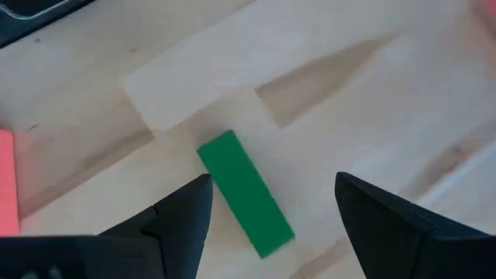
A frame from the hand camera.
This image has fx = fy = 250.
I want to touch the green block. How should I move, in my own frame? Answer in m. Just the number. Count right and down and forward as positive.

[-0.016, 0.026, 0.032]

